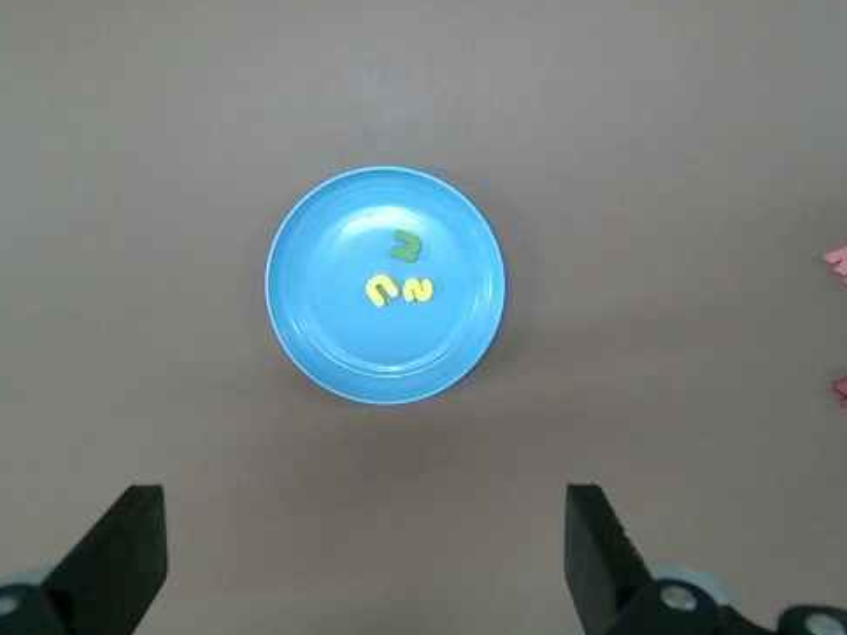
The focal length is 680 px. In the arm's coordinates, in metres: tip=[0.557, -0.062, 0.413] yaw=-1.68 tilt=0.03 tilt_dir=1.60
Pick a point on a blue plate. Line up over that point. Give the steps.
Blue plate: pixel (383, 274)
Going straight down, the gripper lands at: (416, 270)
Gap right in the image ≈ -0.029 m
Gap up in the image ≈ -0.003 m
Image right, in the arm's axes = (cos(yaw), sin(yaw)) = (cos(-1.68), sin(-1.68)) = (-0.109, -0.994)
Image up, in the arm's axes = (-sin(yaw), cos(yaw)) = (0.994, -0.109)
Move = gap right · image right + gap up · image up = -0.029 · (-0.109, -0.994) + (-0.003) · (0.994, -0.109) = (0.000, 0.029) m
Goal = tip + move = (0.557, -0.062) + (0.000, 0.029) = (0.557, -0.033) m
Distance to move = √(0.000² + 0.029²) = 0.029 m
Lined up before the move (within 0.02 m)? 0.029 ≥ 0.02, so no
